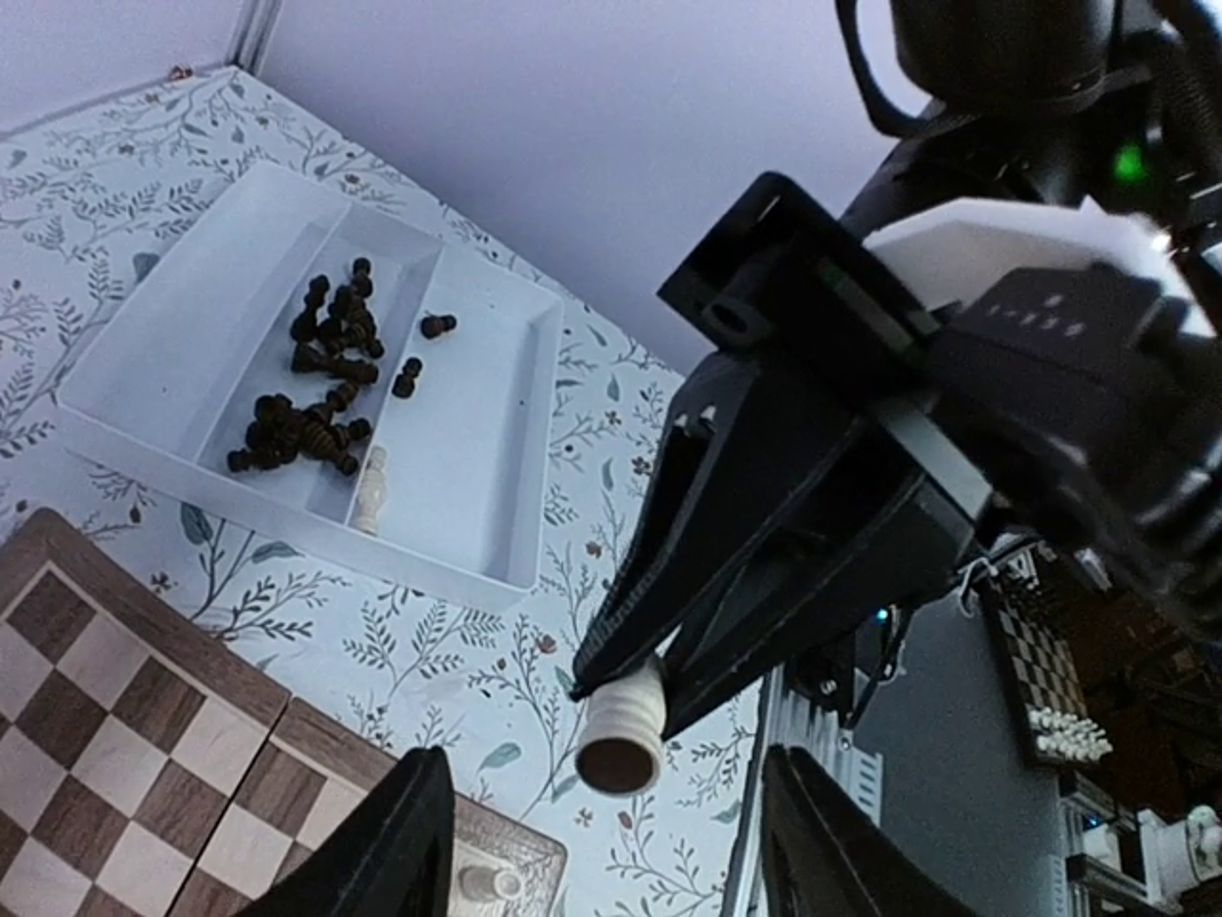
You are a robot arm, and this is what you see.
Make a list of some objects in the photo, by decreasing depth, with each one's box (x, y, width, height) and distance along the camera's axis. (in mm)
1. wooden chessboard: [983, 581, 105, 185], 669 mm
2. dark brown chess piece: [420, 315, 38, 25], 437 mm
3. white divided tray: [59, 164, 504, 445], 421 mm
4. dark brown chess piece: [391, 357, 33, 42], 393 mm
5. dark brown chess piece: [340, 323, 46, 36], 389 mm
6. dark brown chess piece: [325, 380, 34, 33], 356 mm
7. dark brown chess piece: [290, 344, 88, 42], 355 mm
8. dark brown chess piece: [330, 418, 42, 31], 353 mm
9. dark brown chess piece: [300, 420, 59, 56], 328 mm
10. dark brown chess piece: [227, 449, 56, 25], 297 mm
11. wooden chessboard: [0, 510, 565, 407], 184 mm

